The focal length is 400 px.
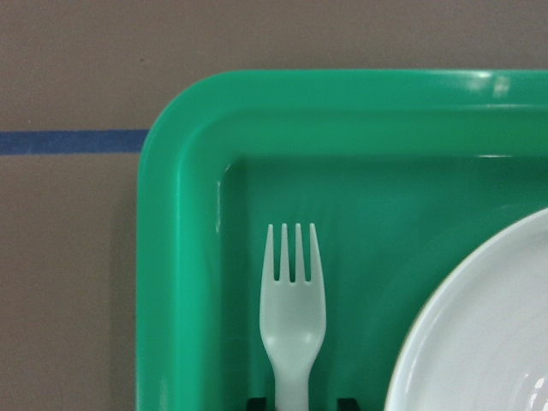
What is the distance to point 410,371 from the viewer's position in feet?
0.501

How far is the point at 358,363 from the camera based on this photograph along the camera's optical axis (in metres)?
0.162

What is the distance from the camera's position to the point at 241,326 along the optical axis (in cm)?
16.0

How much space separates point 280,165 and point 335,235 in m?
0.037

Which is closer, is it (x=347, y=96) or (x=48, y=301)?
(x=347, y=96)

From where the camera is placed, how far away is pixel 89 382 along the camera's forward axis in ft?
0.533

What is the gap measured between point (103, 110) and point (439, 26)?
14.9 cm

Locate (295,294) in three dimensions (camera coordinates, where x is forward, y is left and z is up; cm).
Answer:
(15.5, -0.8, -3.4)

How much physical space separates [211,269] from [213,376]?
1.62 inches

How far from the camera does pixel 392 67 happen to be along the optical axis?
171 mm

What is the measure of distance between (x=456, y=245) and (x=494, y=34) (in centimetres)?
9.4

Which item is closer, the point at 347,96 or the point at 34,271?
the point at 347,96

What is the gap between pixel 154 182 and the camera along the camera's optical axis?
134 millimetres

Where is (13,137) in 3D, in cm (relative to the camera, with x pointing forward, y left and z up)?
(16.6, 10.9, 2.9)

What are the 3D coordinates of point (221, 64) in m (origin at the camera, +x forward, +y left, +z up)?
(0.169, 0.022, 0.061)

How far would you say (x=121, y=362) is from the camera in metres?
0.163

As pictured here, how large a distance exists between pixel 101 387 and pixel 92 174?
8.8 cm

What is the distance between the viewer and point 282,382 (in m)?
0.147

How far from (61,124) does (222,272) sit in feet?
0.301

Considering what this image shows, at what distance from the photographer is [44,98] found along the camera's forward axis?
16.7 cm
